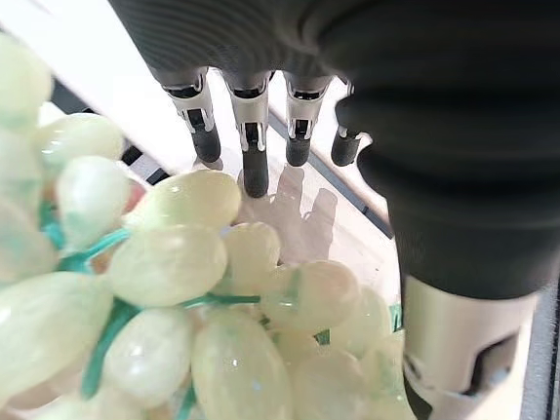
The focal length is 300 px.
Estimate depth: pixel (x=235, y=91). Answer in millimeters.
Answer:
113 mm.
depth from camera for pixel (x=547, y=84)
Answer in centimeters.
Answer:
4.0 cm.
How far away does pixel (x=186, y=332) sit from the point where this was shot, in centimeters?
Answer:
8.0 cm.
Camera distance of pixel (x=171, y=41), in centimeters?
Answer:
7.7 cm.
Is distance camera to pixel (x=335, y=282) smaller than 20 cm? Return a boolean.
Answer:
True
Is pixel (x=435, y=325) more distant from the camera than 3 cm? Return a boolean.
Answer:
True
